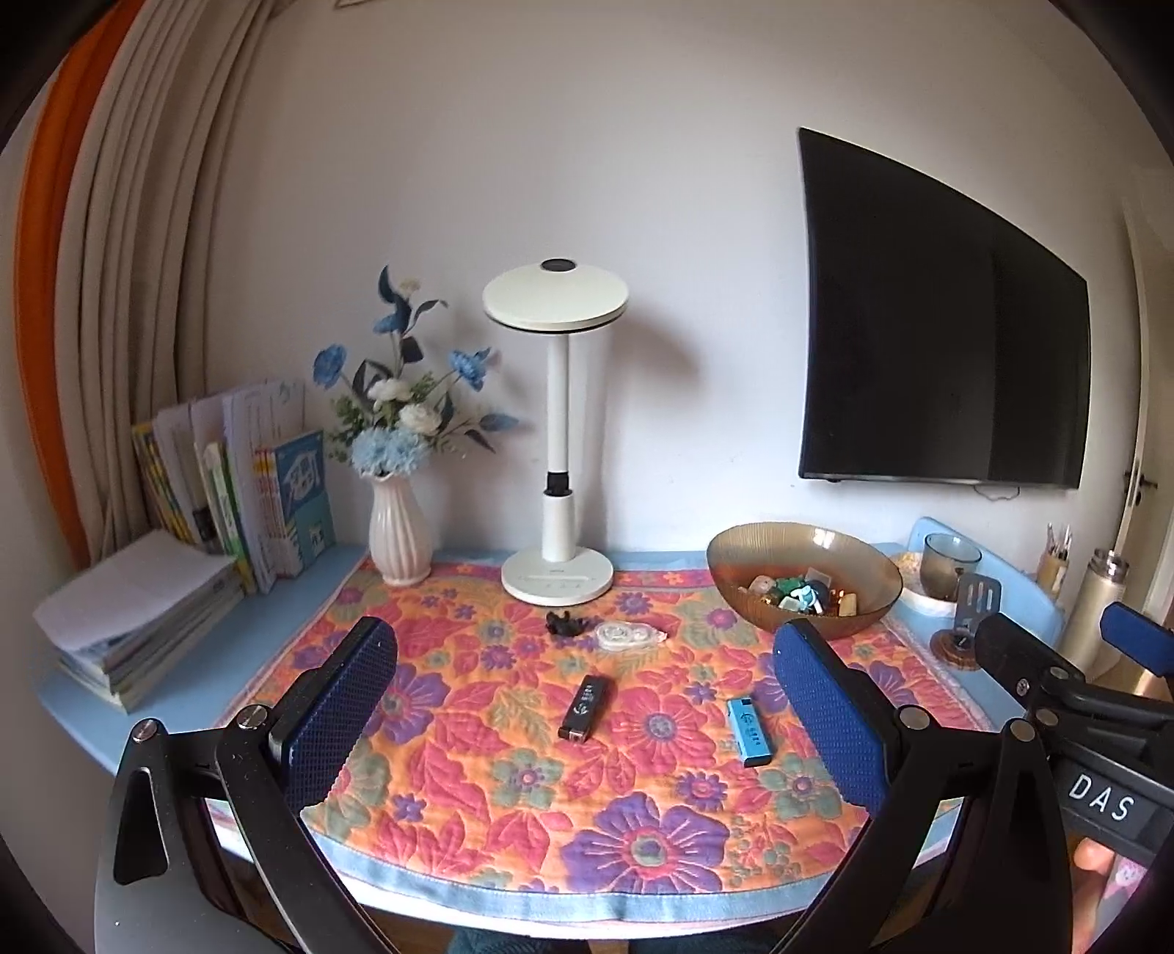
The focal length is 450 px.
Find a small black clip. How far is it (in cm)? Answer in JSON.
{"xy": [564, 624], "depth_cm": 50.2}
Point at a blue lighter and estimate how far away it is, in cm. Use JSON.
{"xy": [749, 732], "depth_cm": 33.3}
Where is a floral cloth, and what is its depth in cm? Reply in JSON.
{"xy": [470, 742], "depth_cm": 34.0}
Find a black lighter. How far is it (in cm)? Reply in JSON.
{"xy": [584, 707], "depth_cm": 37.7}
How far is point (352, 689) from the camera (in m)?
0.081
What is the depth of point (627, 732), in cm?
35.8
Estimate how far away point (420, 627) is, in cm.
50.2
